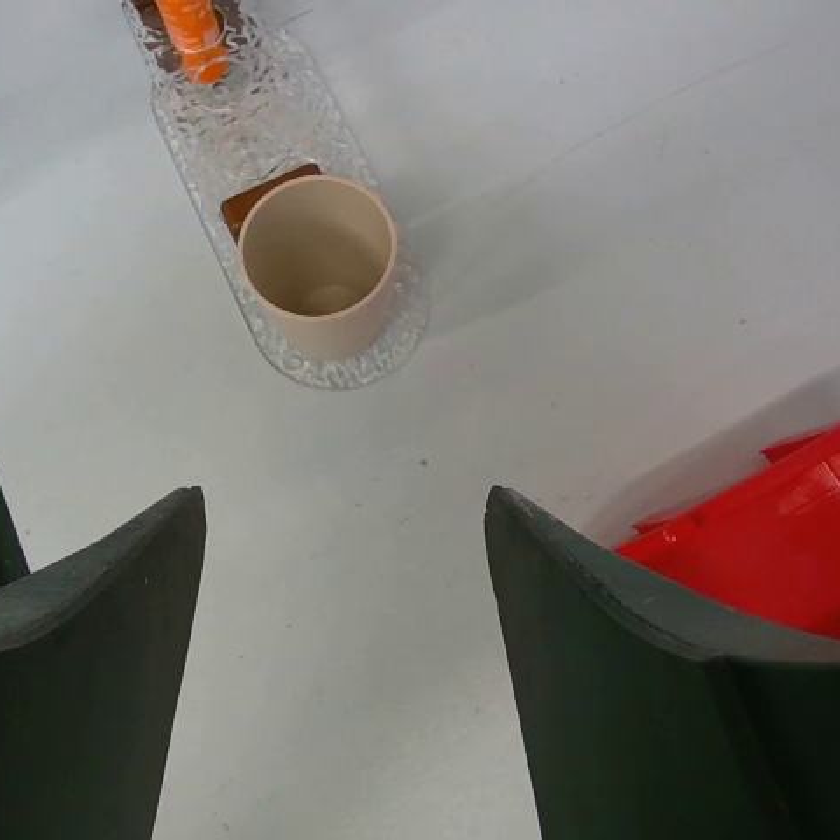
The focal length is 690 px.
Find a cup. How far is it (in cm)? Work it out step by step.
Position in the image: (319, 245)
Edge pixels: (259, 298), (394, 231)
Span in the image = sqrt((394 - 259)^2 + (298 - 231)^2) = 151 px
Physical span: about 8.0 cm
Distance from the camera = focal length * physical span / span in the image = 690 * 8.0 / 151 = 36.6 cm
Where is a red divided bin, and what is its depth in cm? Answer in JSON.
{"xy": [793, 546], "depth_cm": 39.0}
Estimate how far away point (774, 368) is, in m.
0.415
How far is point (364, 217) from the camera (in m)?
0.355
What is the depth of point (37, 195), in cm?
47.5
